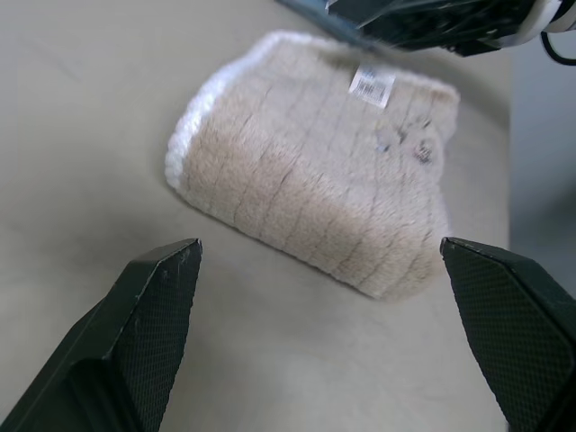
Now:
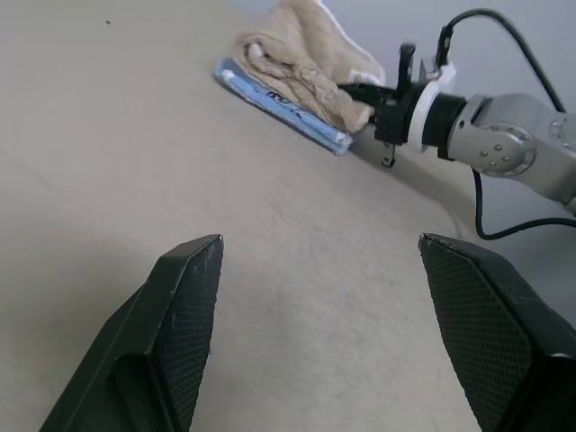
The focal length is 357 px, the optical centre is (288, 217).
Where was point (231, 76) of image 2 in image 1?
out of view
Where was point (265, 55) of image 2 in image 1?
out of view
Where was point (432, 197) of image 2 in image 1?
[474, 104]
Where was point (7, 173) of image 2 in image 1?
[13, 55]
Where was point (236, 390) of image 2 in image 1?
[247, 277]
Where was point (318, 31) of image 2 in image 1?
out of view
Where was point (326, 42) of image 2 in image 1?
out of view
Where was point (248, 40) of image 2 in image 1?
out of view
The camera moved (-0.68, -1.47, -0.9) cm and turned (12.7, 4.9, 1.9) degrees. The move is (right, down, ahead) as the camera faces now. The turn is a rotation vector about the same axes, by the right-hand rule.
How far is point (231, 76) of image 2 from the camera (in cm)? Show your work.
Match in image 1: out of view, so can't triangulate
Depth ≈ 37.4 cm
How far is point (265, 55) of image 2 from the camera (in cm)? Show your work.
Match in image 1: out of view, so can't triangulate
Depth ≈ 34.9 cm
